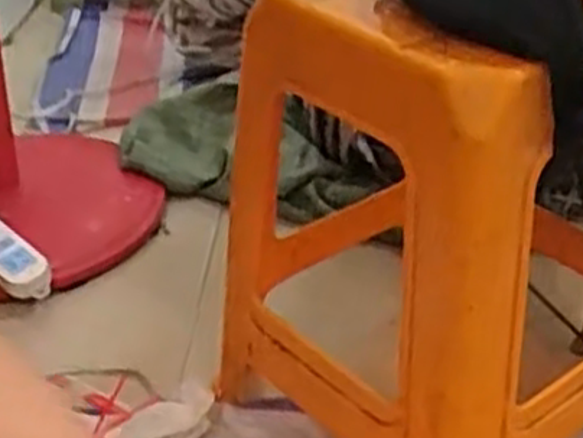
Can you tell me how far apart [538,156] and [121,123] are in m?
0.86

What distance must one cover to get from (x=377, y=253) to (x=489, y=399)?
48.3cm

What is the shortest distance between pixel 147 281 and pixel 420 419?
617mm

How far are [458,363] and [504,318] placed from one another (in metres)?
0.06

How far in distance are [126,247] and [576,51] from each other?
2.568 ft

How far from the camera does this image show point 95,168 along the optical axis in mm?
1409

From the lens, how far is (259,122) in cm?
86.6

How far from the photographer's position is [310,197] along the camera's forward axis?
1.33 m

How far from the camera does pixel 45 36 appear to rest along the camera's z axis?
5.830 feet

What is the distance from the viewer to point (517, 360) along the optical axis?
773 mm

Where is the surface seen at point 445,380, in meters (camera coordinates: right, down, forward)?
(0.128, 0.135, 0.791)

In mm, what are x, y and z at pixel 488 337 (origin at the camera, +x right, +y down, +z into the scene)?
(159, 96, 760)

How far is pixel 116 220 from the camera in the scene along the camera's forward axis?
4.434ft

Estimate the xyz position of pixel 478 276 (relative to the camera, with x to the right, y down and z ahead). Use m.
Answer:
(0.146, 0.045, 0.736)

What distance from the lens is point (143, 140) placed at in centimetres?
136.7

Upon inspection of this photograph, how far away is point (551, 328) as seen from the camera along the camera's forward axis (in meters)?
1.16

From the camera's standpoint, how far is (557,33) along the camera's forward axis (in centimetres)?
70.4
